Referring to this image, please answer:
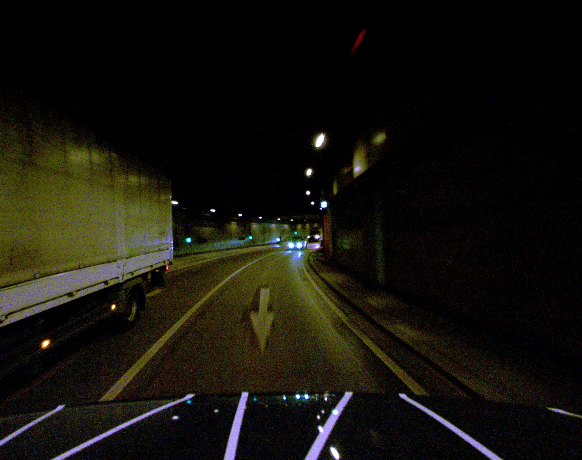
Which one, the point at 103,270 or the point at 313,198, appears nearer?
the point at 103,270

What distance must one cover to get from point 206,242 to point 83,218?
29.7 metres

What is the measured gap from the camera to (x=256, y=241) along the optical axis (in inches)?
1990

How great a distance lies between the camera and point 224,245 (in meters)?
38.2

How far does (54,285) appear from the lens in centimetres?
279

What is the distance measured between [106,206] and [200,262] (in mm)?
15939

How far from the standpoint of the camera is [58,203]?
2.90 meters

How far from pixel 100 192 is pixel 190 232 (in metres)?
26.4

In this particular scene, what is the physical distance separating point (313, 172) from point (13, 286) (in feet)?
50.7

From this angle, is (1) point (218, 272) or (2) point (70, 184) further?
(1) point (218, 272)

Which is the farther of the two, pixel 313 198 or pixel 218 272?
pixel 313 198

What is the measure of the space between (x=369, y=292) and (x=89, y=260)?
6.89 m

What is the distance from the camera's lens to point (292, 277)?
12628 millimetres

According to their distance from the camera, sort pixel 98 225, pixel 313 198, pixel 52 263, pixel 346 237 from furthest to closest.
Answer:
pixel 313 198 → pixel 346 237 → pixel 98 225 → pixel 52 263

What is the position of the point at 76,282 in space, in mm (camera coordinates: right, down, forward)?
(-2442, 598, 3155)

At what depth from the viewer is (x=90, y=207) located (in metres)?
3.50

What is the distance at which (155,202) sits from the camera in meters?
5.84

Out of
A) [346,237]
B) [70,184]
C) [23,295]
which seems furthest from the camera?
[346,237]

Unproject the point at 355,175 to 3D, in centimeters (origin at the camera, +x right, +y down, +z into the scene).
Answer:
(215, -190, 1128)

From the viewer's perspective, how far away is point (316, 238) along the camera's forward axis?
5911 cm

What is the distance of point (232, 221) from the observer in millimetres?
40987

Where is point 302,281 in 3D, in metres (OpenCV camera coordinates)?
(0.35, 1.90, 11.48)

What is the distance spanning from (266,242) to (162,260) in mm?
49164
